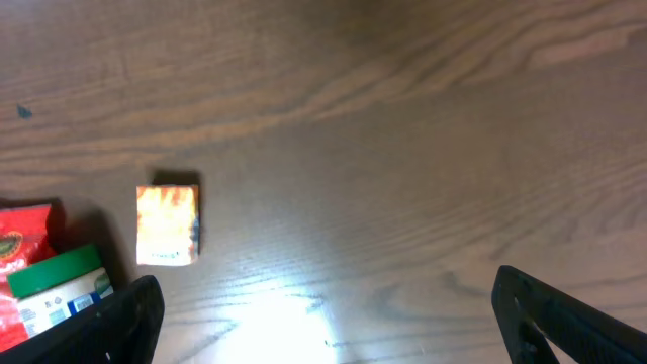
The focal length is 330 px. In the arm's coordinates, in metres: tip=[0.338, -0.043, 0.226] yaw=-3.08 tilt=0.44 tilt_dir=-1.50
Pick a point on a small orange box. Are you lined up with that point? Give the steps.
Small orange box: pixel (166, 224)
Where the gripper would land: (322, 218)
Offset right in the picture ≈ -0.144 m
Offset up in the picture ≈ -0.004 m
Picture right, in the arm's axes = (cos(yaw), sin(yaw)) = (cos(-3.08), sin(-3.08)) = (-0.998, -0.062)
Picture up, in the arm's axes = (-sin(yaw), cos(yaw)) = (0.062, -0.998)
Move = offset right × picture right + offset up × picture up = -0.144 × (-0.998, -0.062) + (-0.004) × (0.062, -0.998) = (0.143, 0.013) m
Goal = tip + move = (0.338, -0.043) + (0.143, 0.013) = (0.481, -0.030) m
Distance to move = √(0.143² + 0.013²) = 0.144 m
Lined up (within 0.02 m)? 0.144 ≥ 0.02, so no
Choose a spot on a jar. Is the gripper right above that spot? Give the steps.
Jar: pixel (61, 288)
Where the gripper would land: (322, 218)
Offset right in the picture ≈ -0.219 m
Offset up in the picture ≈ -0.056 m
Picture right, in the arm's axes = (cos(yaw), sin(yaw)) = (cos(-3.08), sin(-3.08)) = (-0.998, -0.062)
Picture up, in the arm's axes = (-sin(yaw), cos(yaw)) = (0.062, -0.998)
Move = offset right × picture right + offset up × picture up = -0.219 × (-0.998, -0.062) + (-0.056) × (0.062, -0.998) = (0.215, 0.069) m
Goal = tip + move = (0.338, -0.043) + (0.215, 0.069) = (0.553, 0.026) m
Distance to move = √(0.215² + 0.069²) = 0.226 m
Lined up (within 0.02 m)? 0.226 ≥ 0.02, so no
